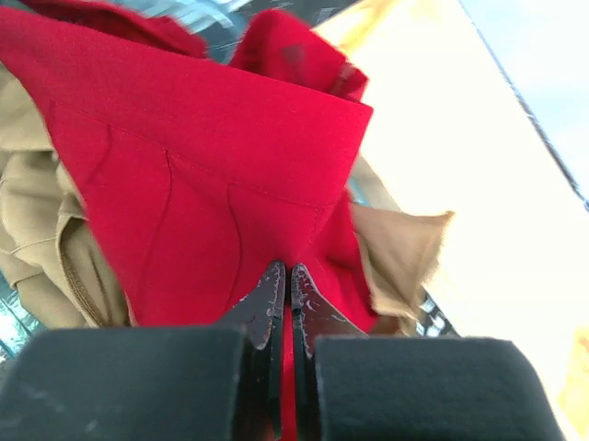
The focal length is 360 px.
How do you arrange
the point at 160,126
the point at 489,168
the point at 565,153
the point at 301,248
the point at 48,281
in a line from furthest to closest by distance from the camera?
the point at 565,153 → the point at 489,168 → the point at 48,281 → the point at 160,126 → the point at 301,248

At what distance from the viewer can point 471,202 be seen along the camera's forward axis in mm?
463

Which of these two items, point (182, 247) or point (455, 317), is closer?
point (182, 247)

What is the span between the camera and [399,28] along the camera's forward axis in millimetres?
453

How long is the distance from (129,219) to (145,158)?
33 mm

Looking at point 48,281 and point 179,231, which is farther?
point 48,281

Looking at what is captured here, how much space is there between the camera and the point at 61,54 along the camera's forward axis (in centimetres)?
17.5

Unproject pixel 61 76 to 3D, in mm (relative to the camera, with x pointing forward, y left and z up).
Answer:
(182, 121, 76)

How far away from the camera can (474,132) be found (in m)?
0.481

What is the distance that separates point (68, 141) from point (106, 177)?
31 millimetres

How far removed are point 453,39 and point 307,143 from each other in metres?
0.392

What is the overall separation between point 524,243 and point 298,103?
18.34 inches

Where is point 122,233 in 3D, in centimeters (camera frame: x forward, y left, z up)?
(18.5, 9.0, -0.5)

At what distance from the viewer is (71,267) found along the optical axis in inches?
8.00

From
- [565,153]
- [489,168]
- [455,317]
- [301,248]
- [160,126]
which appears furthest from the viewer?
[565,153]

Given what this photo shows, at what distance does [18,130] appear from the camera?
0.693 feet

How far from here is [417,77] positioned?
1.489 ft

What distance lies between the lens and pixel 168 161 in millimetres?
182

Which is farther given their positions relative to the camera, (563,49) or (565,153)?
(565,153)

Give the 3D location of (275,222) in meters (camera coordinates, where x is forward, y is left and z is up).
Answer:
(0.162, 0.009, 0.001)

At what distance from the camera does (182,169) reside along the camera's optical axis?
181 millimetres

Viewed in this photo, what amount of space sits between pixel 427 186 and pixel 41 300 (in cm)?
39.6

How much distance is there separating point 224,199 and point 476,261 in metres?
0.389
